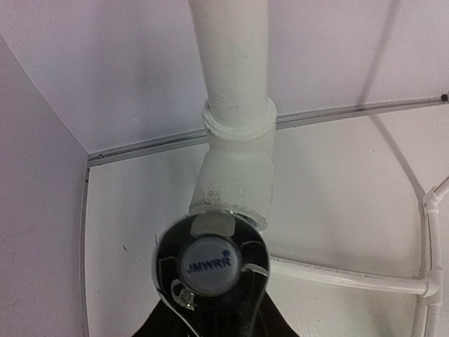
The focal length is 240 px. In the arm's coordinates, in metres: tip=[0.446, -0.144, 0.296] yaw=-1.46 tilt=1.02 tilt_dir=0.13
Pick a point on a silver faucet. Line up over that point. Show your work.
Silver faucet: pixel (211, 268)
Spot straight below the gripper: (219, 285)
Error right in the picture ≈ -0.002 m
Error up in the picture ≈ 0.002 m
Picture right, in the arm's axes = (cos(yaw), sin(yaw)) = (cos(-1.46), sin(-1.46)) = (0.111, -0.994)
Picture up, in the arm's axes = (-sin(yaw), cos(yaw)) = (0.994, 0.111)
Move = error right × picture right + error up × picture up = -0.002 × (0.111, -0.994) + 0.002 × (0.994, 0.111) = (0.002, 0.002) m
New position = tip + move = (0.446, -0.144) + (0.002, 0.002) = (0.448, -0.142) m
Distance to move = √(0.002² + 0.002²) = 0.003 m
Lined up before moving (within 0.02 m)? 0.003 < 0.02, so yes
